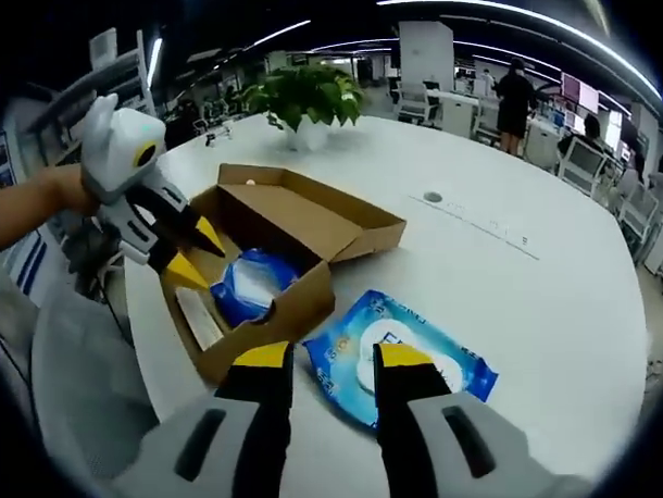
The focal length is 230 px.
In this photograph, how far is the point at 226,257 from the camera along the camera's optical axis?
1.153 ft

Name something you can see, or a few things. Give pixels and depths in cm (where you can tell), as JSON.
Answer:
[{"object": "box", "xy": [311, 222]}, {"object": "small cable port", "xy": [432, 197]}, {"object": "round white table", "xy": [505, 281], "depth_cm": 26.7}, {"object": "table pack", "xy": [360, 327], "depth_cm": 21.5}, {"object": "potted plant", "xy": [311, 95], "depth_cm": 53.4}]

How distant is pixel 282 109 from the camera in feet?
1.828

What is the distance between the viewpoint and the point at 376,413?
0.155m

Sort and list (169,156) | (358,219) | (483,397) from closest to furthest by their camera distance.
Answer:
(483,397) < (358,219) < (169,156)

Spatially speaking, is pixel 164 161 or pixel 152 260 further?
pixel 164 161

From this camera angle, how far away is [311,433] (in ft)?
0.551

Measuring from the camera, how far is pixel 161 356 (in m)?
0.226

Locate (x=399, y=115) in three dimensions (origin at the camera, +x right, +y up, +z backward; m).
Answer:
(1.014, 1.983, -2.895)

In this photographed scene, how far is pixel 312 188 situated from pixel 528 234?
17.53 inches

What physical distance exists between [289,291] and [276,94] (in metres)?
0.591

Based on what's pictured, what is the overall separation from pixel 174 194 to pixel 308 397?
0.828ft

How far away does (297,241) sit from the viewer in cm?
24.1

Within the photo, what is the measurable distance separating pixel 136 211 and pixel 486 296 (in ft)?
1.363

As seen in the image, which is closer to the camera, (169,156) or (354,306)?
(354,306)

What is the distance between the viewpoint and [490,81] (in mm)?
3002

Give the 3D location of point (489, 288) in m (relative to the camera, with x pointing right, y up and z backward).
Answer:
(0.222, -0.057, -0.264)

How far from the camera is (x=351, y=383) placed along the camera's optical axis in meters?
0.178
